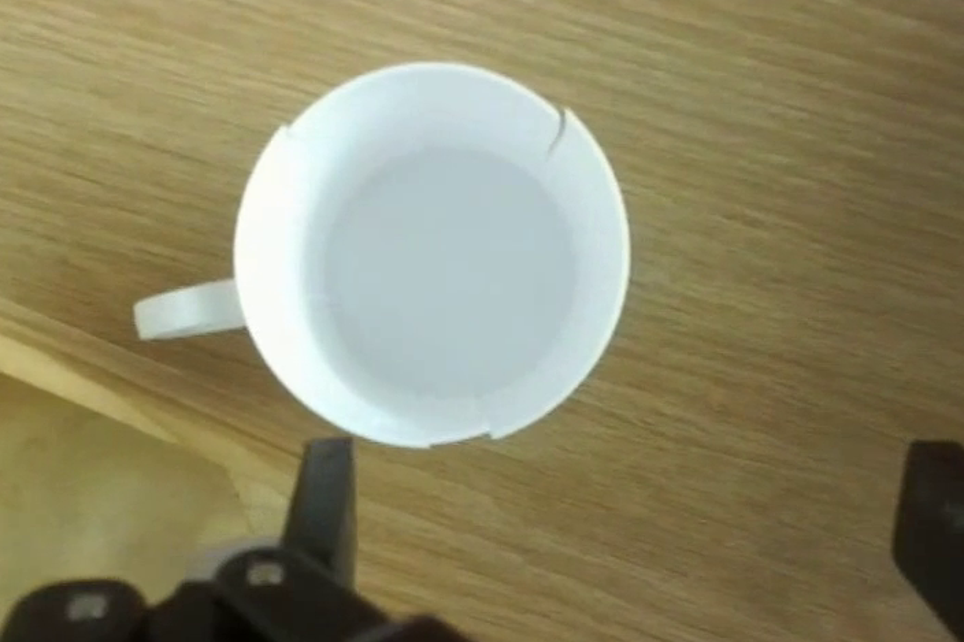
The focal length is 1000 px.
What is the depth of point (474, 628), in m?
0.265
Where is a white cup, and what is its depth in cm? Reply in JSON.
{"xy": [425, 289], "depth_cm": 18.8}
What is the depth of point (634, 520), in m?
0.260
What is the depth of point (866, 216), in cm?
25.3
